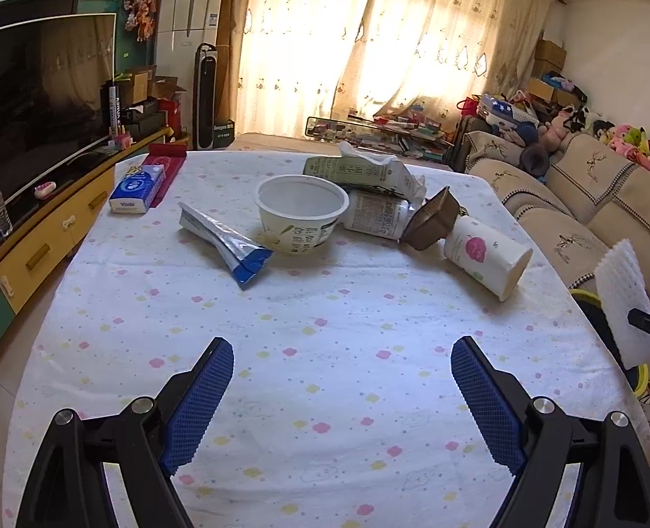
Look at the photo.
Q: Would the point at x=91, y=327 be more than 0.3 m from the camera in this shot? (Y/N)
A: N
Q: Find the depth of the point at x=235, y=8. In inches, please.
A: 76.2 in
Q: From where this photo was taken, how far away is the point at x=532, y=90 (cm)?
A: 191.0 cm
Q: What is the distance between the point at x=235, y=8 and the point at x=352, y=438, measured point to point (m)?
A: 3.078 m
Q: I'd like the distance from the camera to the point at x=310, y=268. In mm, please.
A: 284 mm
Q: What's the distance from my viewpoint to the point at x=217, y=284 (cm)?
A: 25.2 cm
